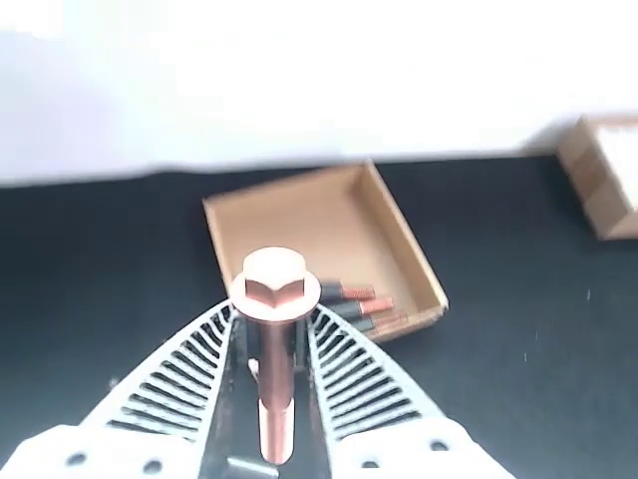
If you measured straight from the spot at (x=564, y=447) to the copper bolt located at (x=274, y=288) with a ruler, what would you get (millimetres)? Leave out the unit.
326
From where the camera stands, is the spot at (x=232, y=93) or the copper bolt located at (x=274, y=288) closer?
copper bolt located at (x=274, y=288)
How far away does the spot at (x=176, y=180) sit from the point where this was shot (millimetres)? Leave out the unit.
438
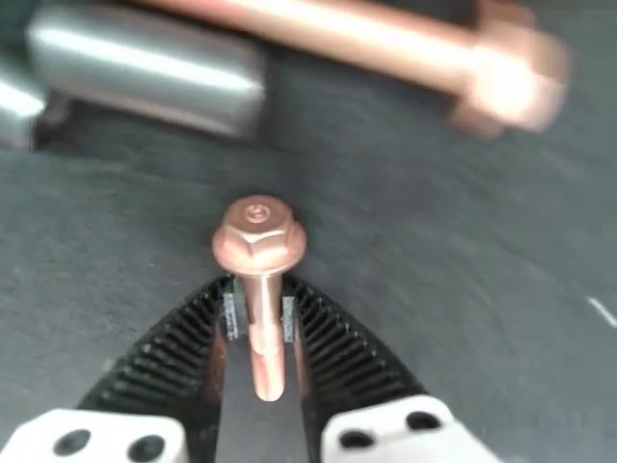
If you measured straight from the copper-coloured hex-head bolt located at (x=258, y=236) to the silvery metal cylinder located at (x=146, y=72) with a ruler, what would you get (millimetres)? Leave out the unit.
39
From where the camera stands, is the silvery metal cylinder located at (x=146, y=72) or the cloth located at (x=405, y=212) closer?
silvery metal cylinder
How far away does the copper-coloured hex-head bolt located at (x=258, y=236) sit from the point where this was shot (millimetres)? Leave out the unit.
94
